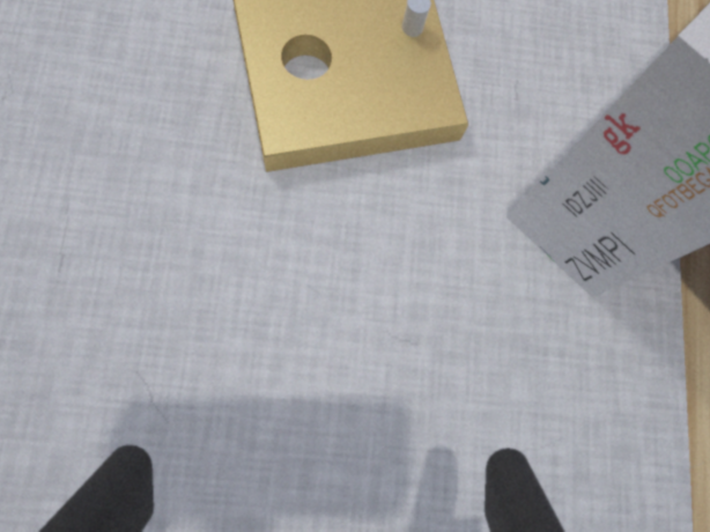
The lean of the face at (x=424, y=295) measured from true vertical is 90 degrees.
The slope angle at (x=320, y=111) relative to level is 0 degrees.
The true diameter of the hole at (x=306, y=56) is 0.015 metres.
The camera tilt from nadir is 15 degrees.
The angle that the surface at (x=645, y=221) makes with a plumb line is 0 degrees.
